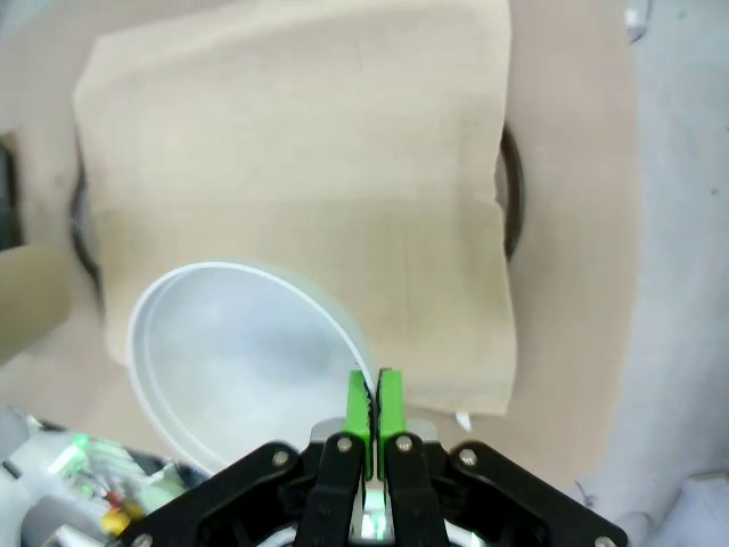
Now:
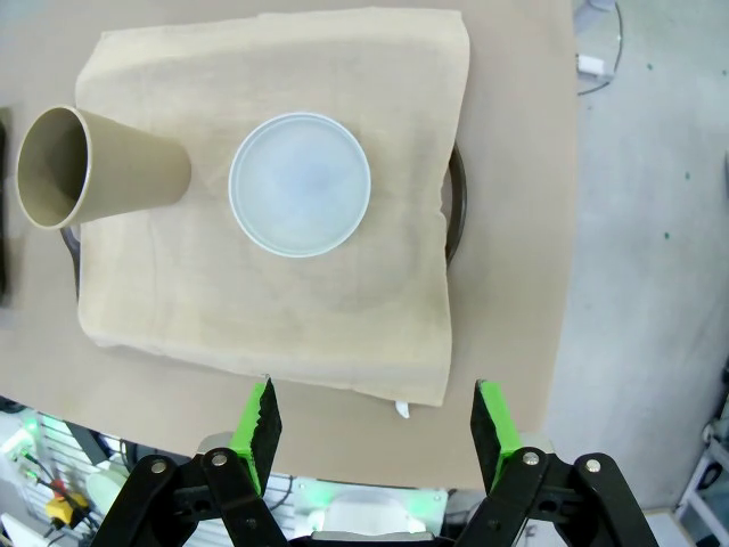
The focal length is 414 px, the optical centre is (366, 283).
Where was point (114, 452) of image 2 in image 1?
[167, 462]
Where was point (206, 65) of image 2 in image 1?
[209, 59]
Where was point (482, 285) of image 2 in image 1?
[545, 278]
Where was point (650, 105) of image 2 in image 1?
[688, 55]
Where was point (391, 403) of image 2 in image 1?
[451, 415]
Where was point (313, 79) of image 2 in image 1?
[332, 59]
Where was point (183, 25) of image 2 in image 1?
[179, 18]
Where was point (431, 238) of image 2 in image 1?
[486, 232]
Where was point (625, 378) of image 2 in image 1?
[682, 342]
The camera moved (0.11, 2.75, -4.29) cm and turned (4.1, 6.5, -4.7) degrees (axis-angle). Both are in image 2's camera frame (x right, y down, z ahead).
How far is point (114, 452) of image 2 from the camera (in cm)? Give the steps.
Same point in image 1: (167, 462)
Lens distortion: too large to triangulate
Depth by eye ≈ 64.0 cm
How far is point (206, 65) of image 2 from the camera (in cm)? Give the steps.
Same point in image 1: (209, 59)
Lens distortion: too large to triangulate
Depth by eye ≈ 33.5 cm
